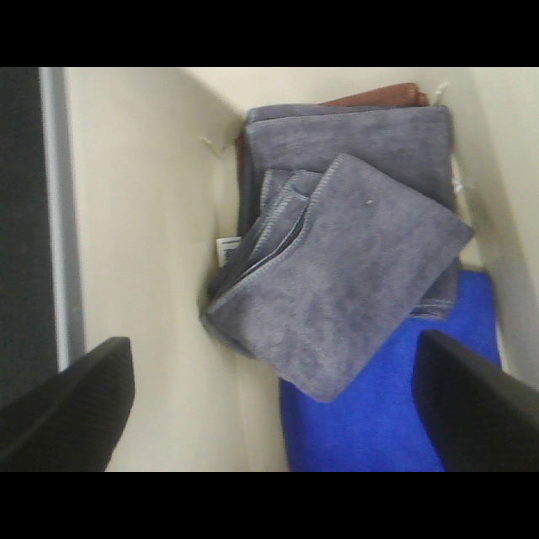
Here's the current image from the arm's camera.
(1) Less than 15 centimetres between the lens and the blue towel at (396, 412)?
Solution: No
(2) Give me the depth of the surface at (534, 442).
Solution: 7 centimetres
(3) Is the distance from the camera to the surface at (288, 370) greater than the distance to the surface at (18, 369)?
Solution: No
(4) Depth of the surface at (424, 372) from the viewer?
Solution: 11 centimetres
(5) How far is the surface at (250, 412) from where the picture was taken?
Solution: 36 centimetres
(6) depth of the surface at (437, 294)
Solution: 31 centimetres
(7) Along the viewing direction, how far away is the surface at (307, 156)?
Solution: 33 centimetres
